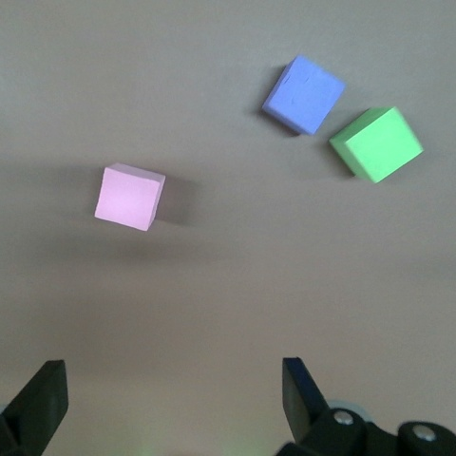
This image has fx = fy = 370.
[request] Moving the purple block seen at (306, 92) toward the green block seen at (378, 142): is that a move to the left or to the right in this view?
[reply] right
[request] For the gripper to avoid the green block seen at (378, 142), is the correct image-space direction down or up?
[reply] down
